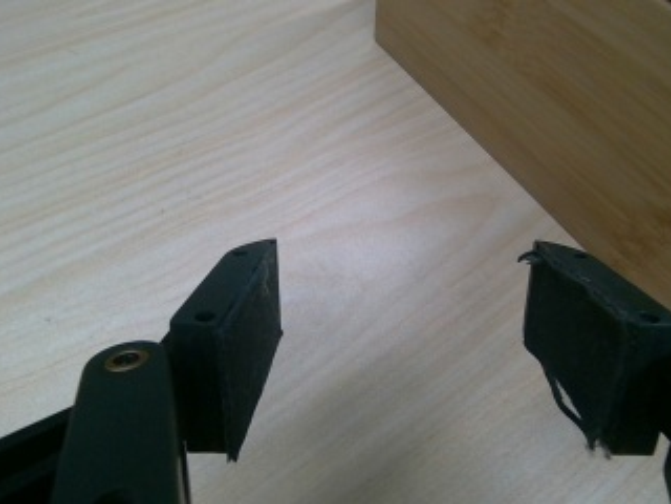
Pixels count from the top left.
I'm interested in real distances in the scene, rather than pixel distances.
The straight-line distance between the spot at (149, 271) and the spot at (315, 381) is 2.6 inches.
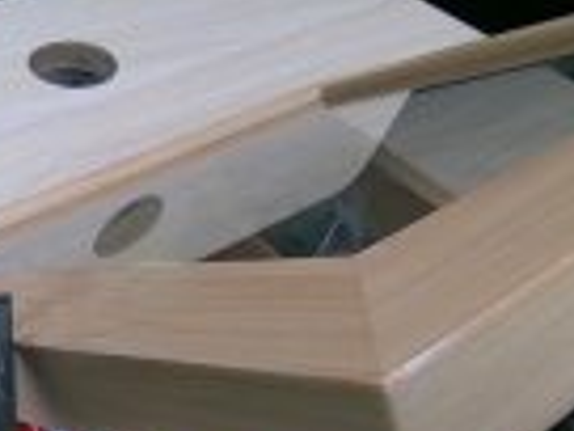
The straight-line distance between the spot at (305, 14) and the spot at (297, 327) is 21.3 inches.
